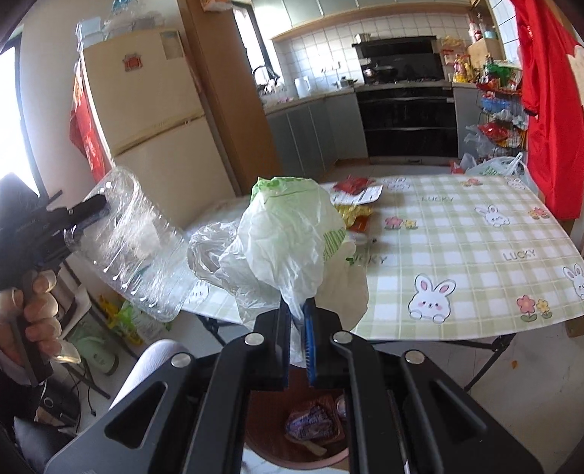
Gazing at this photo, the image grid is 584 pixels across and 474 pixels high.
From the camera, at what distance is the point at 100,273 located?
0.566 ft

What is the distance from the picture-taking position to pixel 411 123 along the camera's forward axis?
1.71 m

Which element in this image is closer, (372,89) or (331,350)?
(331,350)

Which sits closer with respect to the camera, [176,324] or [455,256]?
[455,256]

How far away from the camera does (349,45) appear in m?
1.88

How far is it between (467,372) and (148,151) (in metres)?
1.39

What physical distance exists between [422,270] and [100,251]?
466 mm

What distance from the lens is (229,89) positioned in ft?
3.03

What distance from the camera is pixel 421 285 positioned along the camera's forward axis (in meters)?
0.34

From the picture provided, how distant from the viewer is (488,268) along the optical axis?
30.9 cm

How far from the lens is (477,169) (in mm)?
1050

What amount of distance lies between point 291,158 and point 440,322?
149.5cm

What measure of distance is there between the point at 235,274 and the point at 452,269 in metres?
0.39

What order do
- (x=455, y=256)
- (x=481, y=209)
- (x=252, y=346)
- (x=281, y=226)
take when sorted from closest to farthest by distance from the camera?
(x=252, y=346) → (x=281, y=226) → (x=455, y=256) → (x=481, y=209)

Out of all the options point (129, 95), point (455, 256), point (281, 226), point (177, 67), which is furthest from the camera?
point (177, 67)

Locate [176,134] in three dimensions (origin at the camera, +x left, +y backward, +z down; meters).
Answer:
(0.474, -0.803, -0.419)

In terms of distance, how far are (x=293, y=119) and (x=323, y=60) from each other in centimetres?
137.7

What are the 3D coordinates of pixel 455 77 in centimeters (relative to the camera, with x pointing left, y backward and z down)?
(-140.3, -126.0, -137.5)

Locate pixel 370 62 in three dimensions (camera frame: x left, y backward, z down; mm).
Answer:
(-811, -1835, -1824)

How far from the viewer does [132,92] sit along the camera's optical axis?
59.1 centimetres

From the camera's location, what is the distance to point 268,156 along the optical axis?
1223mm

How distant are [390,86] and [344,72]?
81.4 cm
